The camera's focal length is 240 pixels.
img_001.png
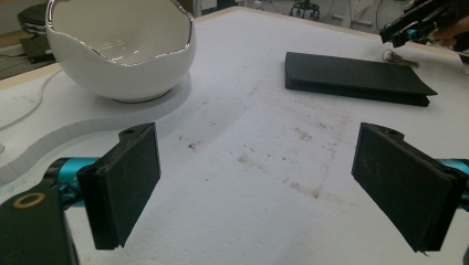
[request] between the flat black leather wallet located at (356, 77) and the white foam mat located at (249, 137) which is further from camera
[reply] the flat black leather wallet
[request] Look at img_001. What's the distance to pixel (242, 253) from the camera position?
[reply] 15.6cm
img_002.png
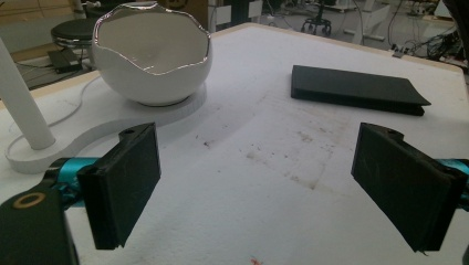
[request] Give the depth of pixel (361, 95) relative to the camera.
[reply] 34.2cm
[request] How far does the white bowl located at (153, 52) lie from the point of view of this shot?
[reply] 33.1cm
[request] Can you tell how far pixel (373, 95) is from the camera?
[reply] 34.4cm
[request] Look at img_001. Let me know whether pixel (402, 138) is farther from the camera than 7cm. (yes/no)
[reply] yes
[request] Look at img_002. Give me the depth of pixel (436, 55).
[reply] 238.1cm
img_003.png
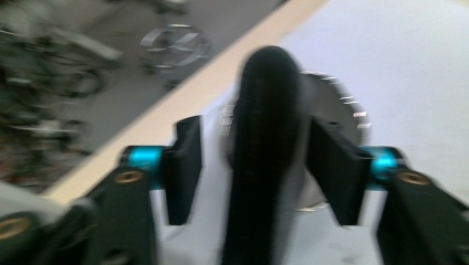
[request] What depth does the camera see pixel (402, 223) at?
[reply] 6.3cm
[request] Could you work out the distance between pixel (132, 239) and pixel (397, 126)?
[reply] 33.8cm
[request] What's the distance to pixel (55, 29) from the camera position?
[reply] 150.1cm
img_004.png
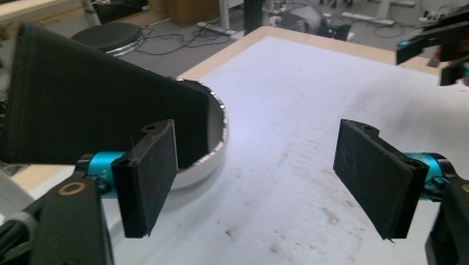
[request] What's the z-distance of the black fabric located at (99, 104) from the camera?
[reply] 17.9cm
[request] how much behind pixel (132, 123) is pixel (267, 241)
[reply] 5.0cm
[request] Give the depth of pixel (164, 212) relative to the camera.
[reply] 28.3cm
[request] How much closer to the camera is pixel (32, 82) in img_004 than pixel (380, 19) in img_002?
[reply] 255.3cm
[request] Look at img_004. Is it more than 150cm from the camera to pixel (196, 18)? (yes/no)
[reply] yes
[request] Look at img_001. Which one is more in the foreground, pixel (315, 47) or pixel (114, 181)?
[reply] pixel (114, 181)
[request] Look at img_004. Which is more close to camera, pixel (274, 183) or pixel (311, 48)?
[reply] pixel (274, 183)
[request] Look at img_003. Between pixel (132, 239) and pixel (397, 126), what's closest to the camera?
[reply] pixel (132, 239)
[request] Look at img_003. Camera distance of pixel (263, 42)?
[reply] 41.6cm
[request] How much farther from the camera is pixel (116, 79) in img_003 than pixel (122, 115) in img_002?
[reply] 104.3cm
